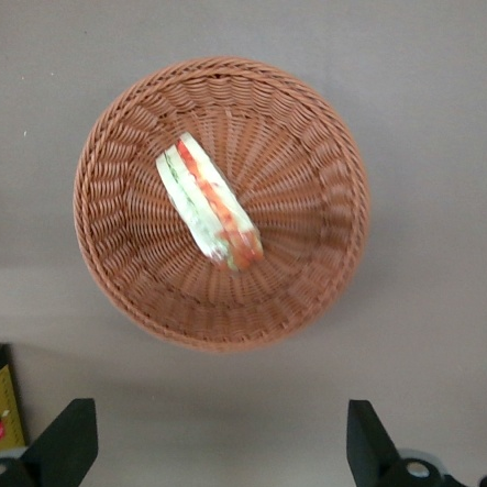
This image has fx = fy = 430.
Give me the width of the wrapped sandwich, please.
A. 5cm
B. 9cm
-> A
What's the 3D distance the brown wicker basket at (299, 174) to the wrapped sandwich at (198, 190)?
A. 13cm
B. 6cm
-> A
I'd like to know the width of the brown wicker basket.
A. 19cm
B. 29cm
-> B
